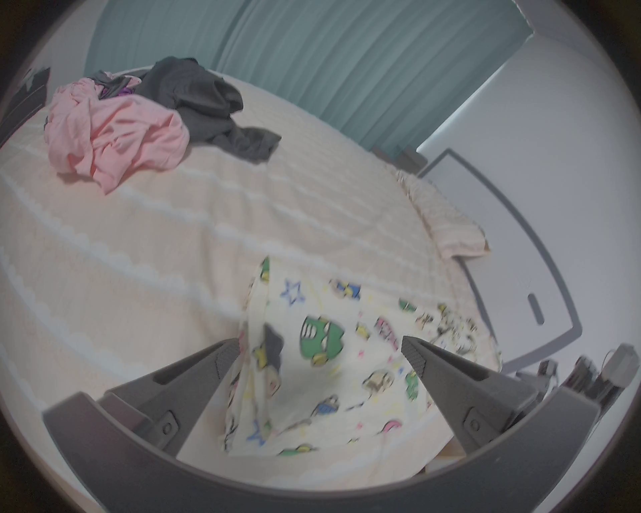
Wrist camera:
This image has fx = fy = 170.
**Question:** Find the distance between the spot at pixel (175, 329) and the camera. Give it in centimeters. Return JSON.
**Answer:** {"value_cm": 10.4}

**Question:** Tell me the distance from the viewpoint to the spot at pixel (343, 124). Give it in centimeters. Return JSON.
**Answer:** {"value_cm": 118.3}

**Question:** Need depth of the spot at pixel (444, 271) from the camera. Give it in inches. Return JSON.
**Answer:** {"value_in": 22.2}

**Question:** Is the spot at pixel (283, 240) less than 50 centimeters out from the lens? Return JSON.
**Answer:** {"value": true}

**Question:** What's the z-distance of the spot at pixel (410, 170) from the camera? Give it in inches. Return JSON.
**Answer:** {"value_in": 51.8}

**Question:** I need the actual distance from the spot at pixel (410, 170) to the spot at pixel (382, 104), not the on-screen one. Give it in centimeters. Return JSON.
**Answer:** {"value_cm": 60.9}

